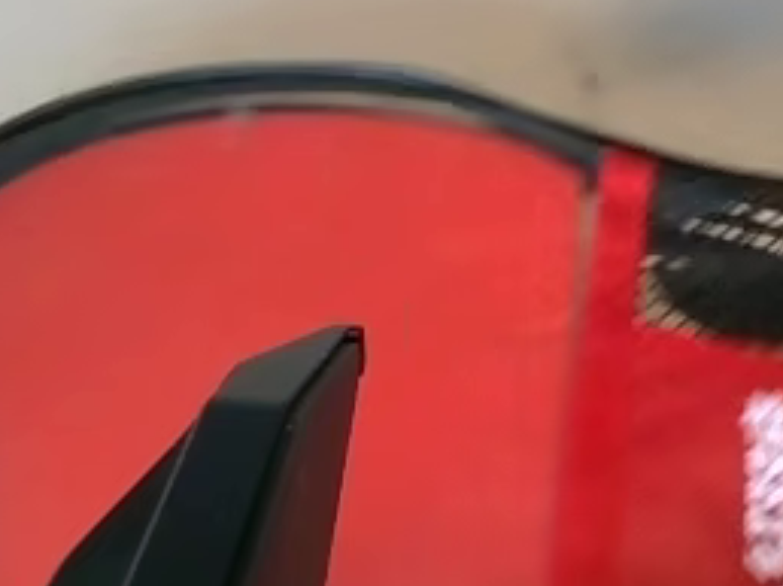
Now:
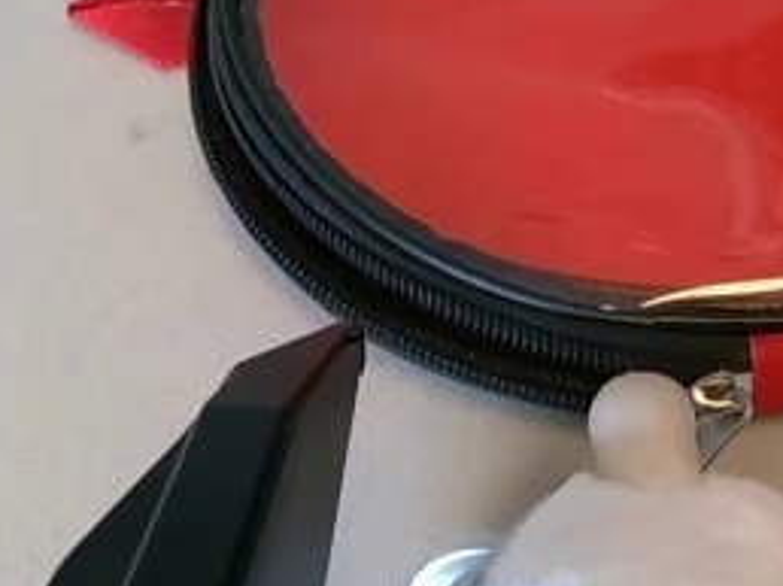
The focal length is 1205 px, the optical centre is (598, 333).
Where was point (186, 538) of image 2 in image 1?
on the gripper
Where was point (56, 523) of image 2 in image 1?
out of view
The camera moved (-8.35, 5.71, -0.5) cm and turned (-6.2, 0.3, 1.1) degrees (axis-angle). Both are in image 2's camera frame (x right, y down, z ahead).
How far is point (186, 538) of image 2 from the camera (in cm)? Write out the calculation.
In image 1: it moves with the camera, so can't triangulate
Depth ~ 8.7 cm
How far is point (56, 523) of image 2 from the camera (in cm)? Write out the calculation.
In image 1: out of view, so can't triangulate
Depth ~ 18.6 cm
